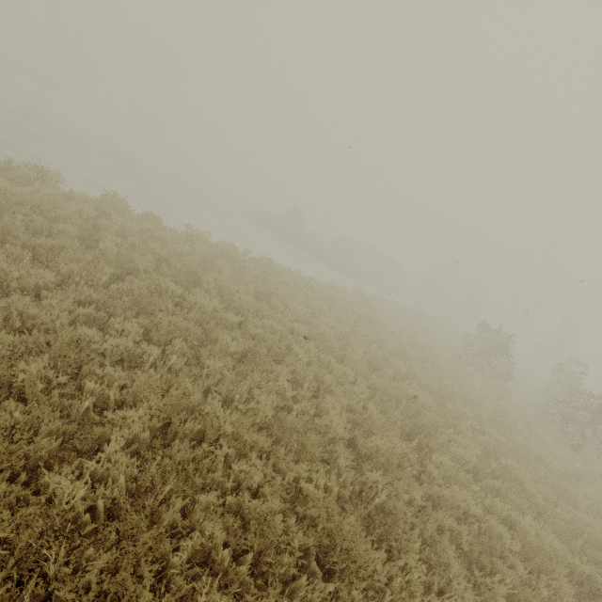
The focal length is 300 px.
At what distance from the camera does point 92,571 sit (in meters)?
2.48

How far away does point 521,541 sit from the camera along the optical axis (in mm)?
5770

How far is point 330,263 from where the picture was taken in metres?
27.2

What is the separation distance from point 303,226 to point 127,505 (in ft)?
101

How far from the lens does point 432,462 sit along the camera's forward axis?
6.59 metres

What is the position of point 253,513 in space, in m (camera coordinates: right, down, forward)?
(-0.53, 2.35, 3.33)

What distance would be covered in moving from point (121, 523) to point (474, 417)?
1038 centimetres

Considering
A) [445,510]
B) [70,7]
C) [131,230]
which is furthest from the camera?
[70,7]

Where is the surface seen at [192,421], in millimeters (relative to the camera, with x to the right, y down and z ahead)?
(-1495, 1663, 4141)

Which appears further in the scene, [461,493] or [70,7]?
[70,7]

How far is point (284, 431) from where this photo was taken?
5074 mm

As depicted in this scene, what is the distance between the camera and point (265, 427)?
523 cm

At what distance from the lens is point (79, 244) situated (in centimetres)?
702

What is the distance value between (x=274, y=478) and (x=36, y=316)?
4.35 metres

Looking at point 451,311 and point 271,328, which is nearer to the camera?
point 271,328

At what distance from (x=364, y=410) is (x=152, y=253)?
24.1ft

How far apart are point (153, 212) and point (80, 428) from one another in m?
12.9

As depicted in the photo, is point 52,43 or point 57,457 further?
point 52,43

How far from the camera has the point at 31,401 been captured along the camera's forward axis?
12.2ft

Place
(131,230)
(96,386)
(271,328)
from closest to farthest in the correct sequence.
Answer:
1. (96,386)
2. (271,328)
3. (131,230)
